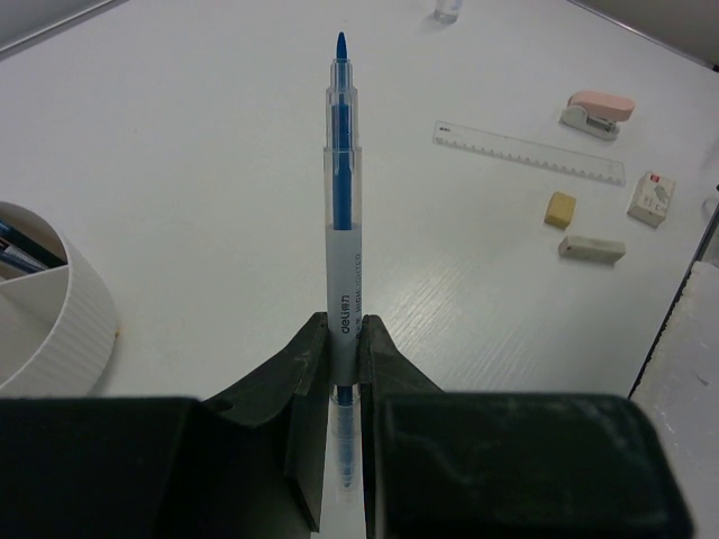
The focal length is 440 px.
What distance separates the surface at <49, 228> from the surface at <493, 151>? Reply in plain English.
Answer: Between the surface at <49, 228> and the surface at <493, 151>, the distance is 403 millimeters.
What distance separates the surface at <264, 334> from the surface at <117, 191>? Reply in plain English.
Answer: Between the surface at <264, 334> and the surface at <117, 191>, the distance is 203 millimeters.
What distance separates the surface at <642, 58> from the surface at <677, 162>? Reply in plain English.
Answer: Between the surface at <642, 58> and the surface at <677, 162>, the distance is 183 millimeters.
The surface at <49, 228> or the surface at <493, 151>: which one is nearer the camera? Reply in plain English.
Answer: Comparing the surface at <49, 228> and the surface at <493, 151>, the smaller distance from the camera belongs to the surface at <49, 228>.
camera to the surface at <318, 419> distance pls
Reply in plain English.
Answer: The surface at <318, 419> appears at a camera distance of 100 millimeters.
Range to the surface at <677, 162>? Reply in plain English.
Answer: The z-distance from the camera to the surface at <677, 162> is 482 millimeters.
